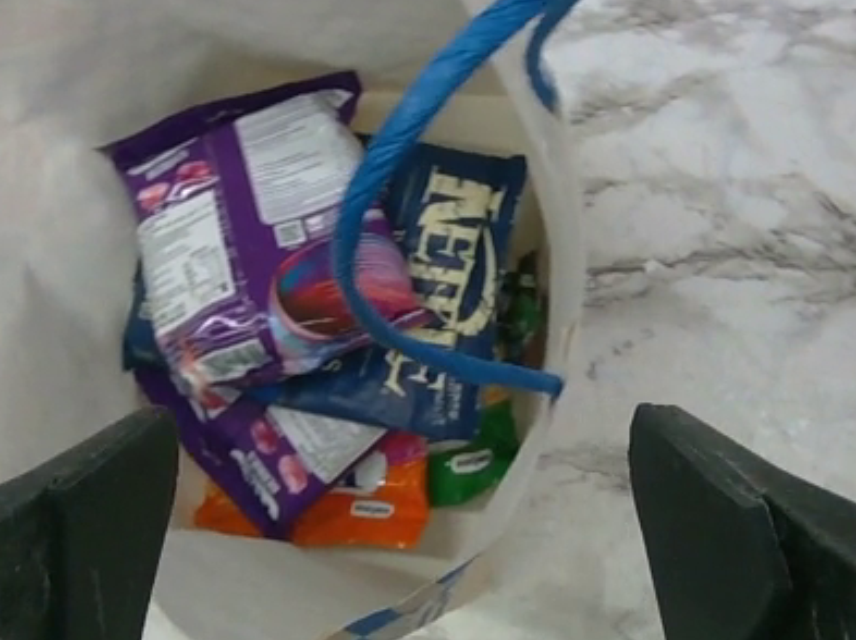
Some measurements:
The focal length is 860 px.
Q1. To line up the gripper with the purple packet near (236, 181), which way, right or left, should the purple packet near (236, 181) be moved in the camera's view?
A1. Right

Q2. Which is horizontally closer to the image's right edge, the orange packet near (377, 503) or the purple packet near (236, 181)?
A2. The orange packet

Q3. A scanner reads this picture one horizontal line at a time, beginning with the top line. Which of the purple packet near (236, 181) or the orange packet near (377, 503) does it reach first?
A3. The purple packet

